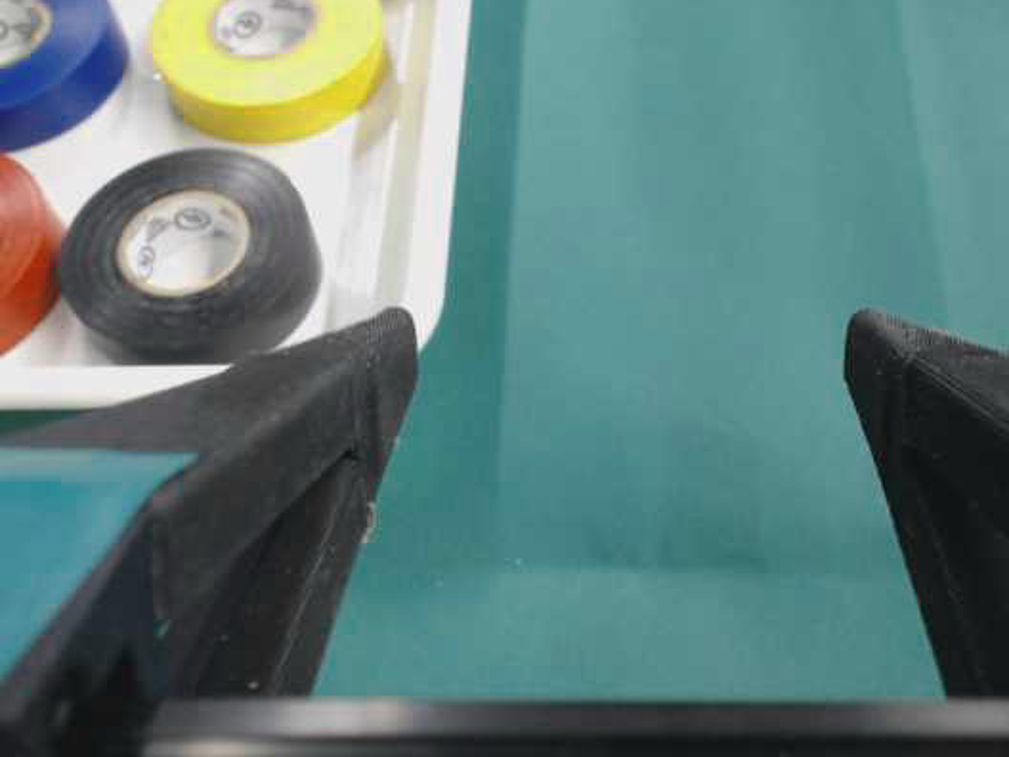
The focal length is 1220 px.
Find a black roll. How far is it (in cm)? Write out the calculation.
Location: (167, 211)
Endpoints: (66, 299), (309, 223)
Size in pixels = √((309 - 66)² + (299 - 223)²) = 255 px
Real size ≈ 6.9 cm
Depth = focal length · real size / size in pixels = 1220 · 6.9 / 255 = 33.0 cm
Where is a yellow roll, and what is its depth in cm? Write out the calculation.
Location: (264, 41)
Endpoints: (154, 55), (380, 33)
Size in pixels = √((380 - 154)² + (55 - 33)²) = 227 px
Real size ≈ 7.2 cm
Depth = focal length · real size / size in pixels = 1220 · 7.2 / 227 = 38.7 cm
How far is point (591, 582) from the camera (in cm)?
30.9
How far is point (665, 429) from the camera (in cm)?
33.3
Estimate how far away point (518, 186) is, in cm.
38.3
